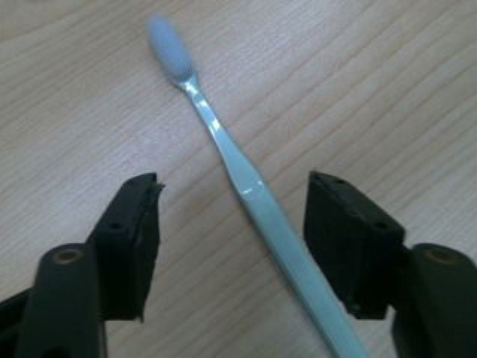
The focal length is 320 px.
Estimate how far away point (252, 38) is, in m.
0.14
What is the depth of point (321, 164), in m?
0.14
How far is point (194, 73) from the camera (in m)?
0.14
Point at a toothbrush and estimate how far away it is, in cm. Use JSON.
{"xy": [257, 197], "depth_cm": 13.9}
